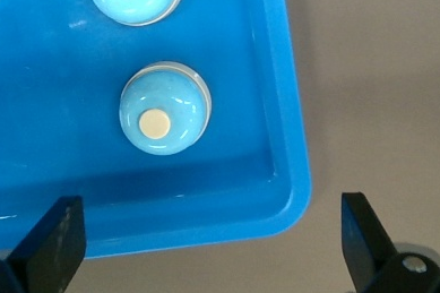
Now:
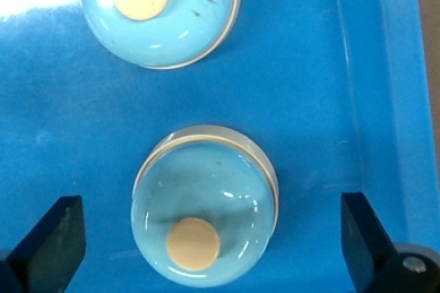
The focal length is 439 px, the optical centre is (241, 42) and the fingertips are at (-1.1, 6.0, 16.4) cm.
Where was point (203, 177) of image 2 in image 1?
[161, 87]
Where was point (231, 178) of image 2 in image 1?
[178, 88]
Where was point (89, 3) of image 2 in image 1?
out of view
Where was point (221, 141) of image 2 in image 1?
[173, 69]
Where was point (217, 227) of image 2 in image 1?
[169, 115]
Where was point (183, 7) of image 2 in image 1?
out of view
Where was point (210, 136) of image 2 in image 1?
[167, 66]
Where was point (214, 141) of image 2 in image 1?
[169, 69]
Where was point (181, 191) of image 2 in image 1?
[147, 95]
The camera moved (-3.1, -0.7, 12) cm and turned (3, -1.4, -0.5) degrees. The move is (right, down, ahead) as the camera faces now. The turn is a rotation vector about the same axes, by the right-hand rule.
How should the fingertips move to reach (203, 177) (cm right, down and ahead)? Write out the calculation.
Same point in image 1: (161, 87)
Lens distortion: small
With the camera's turn undone = (161, 87) rotated by (-3, 1.4, 0.5) degrees = (171, 109)
Parallax in y = 109 − 177 = -68 px
Pixels from centre = 109 − 42 = 67 px
Depth = (focal length × move down − pixels from centre × move ahead) / parallax = (439 × (-0.7) − 67 × 12) / (-68) = (-307.3 − 804) / (-68) = -1111.3 / (-68) = 16.3 cm
Right of the camera = (x − centre x) × depth / focal length = (203 − 241) × 16.3 / 439 = -1.4 cm
Down from the camera = (y − centre y) × depth / focal length = (177 − 42) × 16.3 / 439 = 5.0 cm
From the fingertips = (right, down, depth) − fingertips = (-1.4, 5.0, 16.3) − (-1.1, 6.0, 16.4) = (-0.3, -1.0, -0.1) cm
Is that point where the fingertips would close? yes
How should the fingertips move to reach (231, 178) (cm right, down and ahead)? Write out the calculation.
Same point in image 1: (178, 88)
Lens distortion: small
With the camera's turn undone = (178, 88) rotated by (-3, 1.4, 0.5) degrees = (188, 111)
Parallax in y = 111 − 178 = -67 px
Pixels from centre = 111 − 42 = 69 px
Depth = (focal length × move down − pixels from centre × move ahead) / parallax = (439 × (-0.7) − 69 × 12) / (-67) = (-307.3 − 828) / (-67) = -1135.3 / (-67) = 16.9 cm
Right of the camera = (x − centre x) × depth / focal length = (231 − 241) × 16.9 / 439 = -0.4 cm
Down from the camera = (y − centre y) × depth / focal length = (178 − 42) × 16.9 / 439 = 5.2 cm
From the fingertips = (right, down, depth) − fingertips = (-0.4, 5.2, 16.9) − (-1.1, 6.0, 16.4) = (0.7, -0.8, 0.5) cm
Is that point where the fingertips would close? maybe
